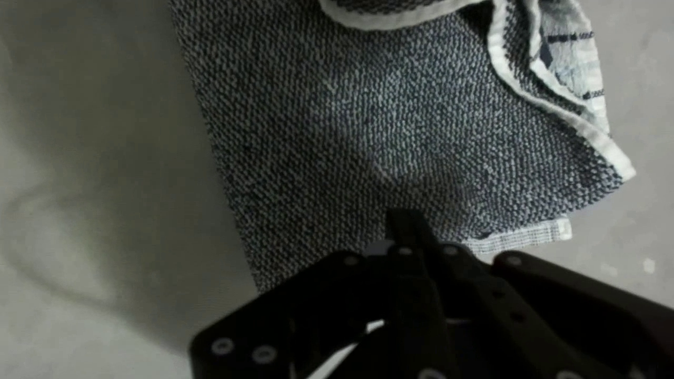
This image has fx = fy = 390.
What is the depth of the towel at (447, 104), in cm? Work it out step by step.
Physical size ≈ 21.3 cm
Edge pixels: (212, 146), (597, 79)
Size in pixels = √((597 - 212)² + (146 - 79)²) = 391 px
Distance from the camera = focal length · physical size / size in pixels = 390 · 21.3 / 391 = 21.2 cm
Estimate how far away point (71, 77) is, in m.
0.217
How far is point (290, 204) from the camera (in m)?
0.201
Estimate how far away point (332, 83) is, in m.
0.204
